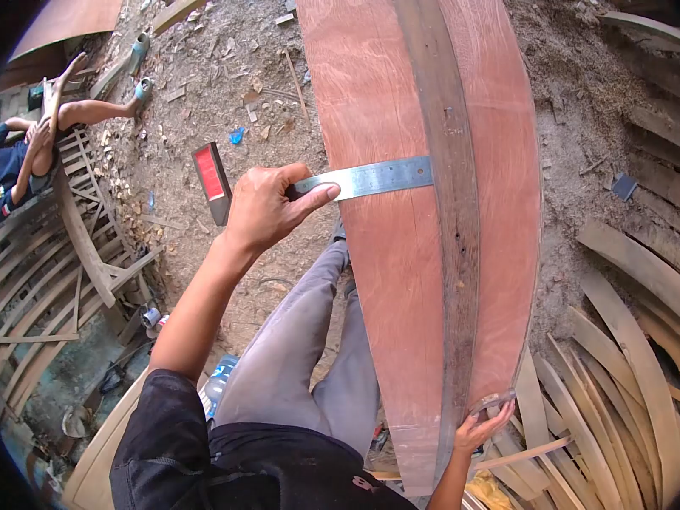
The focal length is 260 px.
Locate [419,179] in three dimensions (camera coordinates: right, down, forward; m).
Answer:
(0.092, -0.089, 0.286)

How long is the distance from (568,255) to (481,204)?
4.083ft

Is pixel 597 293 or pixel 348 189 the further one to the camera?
pixel 597 293

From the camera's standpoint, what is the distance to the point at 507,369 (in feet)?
1.25

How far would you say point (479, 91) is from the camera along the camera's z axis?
22.9cm

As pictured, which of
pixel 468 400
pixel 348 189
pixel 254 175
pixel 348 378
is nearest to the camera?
pixel 254 175

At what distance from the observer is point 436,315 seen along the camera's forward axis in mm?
358

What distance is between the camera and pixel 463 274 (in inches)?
12.27

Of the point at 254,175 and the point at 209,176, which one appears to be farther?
the point at 209,176

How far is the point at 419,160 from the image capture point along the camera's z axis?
0.28 m

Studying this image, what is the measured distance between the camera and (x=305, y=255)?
3.908 ft

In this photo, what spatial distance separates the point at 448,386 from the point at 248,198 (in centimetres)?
44.0

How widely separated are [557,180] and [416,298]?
3.594 feet

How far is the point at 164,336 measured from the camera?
26.5 cm

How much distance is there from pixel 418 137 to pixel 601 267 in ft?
4.28

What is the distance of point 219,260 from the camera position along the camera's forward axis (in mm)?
283

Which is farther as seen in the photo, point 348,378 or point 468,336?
point 348,378

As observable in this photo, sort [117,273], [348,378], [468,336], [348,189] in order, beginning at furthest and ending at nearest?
[117,273]
[348,378]
[468,336]
[348,189]

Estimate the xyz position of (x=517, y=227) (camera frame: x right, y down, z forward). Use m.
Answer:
(0.234, -0.038, 0.287)

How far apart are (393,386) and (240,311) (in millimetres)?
1282

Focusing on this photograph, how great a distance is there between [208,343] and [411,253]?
0.956 ft

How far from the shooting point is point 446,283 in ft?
1.07

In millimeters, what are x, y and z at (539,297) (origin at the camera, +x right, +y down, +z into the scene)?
(1070, 227, 1093)
